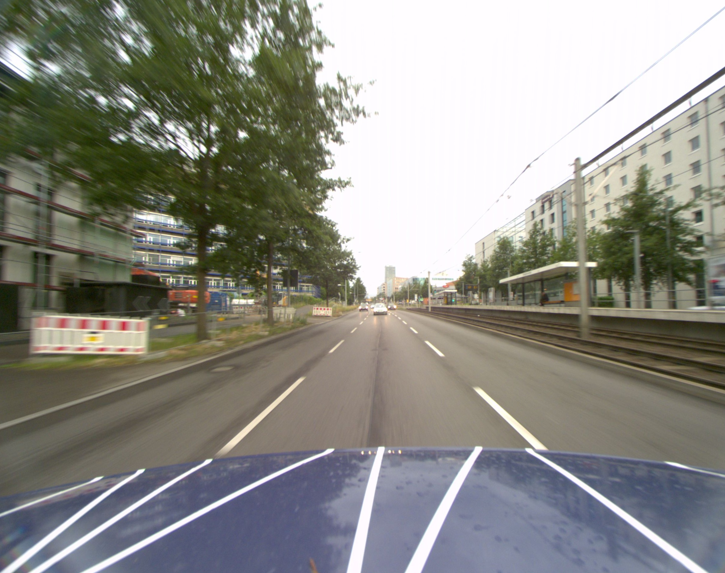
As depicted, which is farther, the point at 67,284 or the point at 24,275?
the point at 67,284

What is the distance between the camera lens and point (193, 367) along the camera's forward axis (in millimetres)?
7979

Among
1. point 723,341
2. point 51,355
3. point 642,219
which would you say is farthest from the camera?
point 642,219

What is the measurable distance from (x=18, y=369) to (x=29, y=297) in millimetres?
10981

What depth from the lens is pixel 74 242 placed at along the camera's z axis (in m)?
17.0

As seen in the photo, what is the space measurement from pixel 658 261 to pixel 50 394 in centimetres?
3672

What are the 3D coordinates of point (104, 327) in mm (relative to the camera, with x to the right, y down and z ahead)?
(-6407, 1042, 7620)

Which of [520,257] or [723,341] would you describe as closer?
[723,341]

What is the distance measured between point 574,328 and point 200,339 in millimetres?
18484

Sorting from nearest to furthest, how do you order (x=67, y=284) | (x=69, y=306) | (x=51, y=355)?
1. (x=51, y=355)
2. (x=69, y=306)
3. (x=67, y=284)

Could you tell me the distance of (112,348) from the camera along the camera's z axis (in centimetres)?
914

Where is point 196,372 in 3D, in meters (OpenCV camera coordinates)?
(-4.22, 2.22, 7.56)

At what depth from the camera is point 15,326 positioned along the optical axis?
11.8m

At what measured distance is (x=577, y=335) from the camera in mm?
12729

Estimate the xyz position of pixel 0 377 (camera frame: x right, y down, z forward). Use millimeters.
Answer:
(-7681, 1962, 6604)

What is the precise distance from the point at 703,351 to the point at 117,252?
29035mm

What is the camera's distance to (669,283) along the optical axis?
86.3 ft

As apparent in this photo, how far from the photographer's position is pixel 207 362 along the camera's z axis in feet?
28.2

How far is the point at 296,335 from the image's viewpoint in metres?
15.5

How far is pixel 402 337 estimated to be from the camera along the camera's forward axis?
41.9 ft

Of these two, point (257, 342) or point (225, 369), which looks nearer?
point (225, 369)

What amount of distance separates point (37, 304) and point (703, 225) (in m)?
55.4

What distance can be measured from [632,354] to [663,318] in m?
5.61
